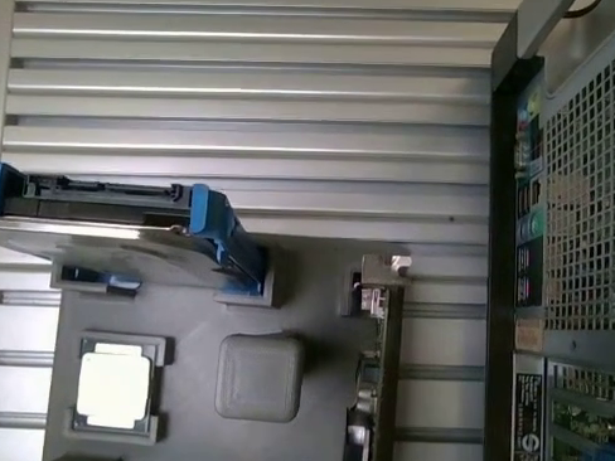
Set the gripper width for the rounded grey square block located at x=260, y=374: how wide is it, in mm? 29 millimeters.
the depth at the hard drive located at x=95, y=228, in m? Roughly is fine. 0.17 meters.
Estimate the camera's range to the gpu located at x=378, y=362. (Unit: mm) 238 millimeters.
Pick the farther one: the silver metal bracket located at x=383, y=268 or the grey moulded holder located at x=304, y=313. The grey moulded holder.
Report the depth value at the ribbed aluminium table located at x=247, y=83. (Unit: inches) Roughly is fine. 13 inches.
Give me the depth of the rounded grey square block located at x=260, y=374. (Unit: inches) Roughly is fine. 7 inches.
